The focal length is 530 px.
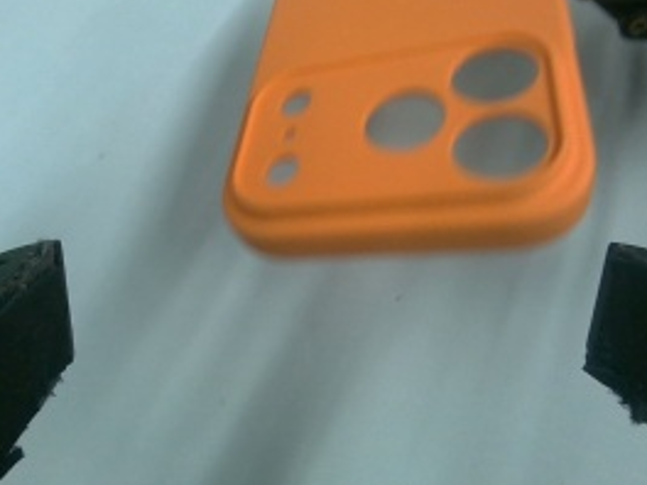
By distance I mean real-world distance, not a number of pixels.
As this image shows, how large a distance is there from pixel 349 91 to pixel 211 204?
9.9 centimetres

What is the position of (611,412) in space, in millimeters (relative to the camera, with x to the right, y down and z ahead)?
(102, 61, 199)

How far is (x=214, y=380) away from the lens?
0.18 meters

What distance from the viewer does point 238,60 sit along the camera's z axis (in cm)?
23.0

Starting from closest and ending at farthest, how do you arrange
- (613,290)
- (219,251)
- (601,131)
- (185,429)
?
(613,290) < (185,429) < (219,251) < (601,131)

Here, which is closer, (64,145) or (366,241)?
(366,241)

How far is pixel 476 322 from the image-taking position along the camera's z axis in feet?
0.67

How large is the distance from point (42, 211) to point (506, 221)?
0.540 feet

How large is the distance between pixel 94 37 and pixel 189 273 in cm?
11.7

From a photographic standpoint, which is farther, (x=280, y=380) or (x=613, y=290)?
(x=280, y=380)

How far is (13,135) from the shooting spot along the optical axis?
0.20 meters

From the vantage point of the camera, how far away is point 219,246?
7.72 inches

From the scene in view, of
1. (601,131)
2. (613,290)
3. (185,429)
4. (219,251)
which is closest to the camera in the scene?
(613,290)

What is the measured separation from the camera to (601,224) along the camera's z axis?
22.9 centimetres

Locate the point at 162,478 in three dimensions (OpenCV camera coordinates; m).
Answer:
(-0.050, 0.074, 0.164)

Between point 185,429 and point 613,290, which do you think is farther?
point 185,429

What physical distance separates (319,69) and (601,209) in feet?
0.53

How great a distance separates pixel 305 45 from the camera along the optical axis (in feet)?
0.43

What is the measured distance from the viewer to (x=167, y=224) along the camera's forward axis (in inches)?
7.69

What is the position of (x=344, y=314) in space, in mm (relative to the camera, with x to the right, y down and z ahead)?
(7, 26, 195)

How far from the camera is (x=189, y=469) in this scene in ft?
0.55

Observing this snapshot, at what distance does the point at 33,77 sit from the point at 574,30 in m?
0.25

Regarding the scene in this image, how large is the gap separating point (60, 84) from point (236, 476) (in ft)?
0.55
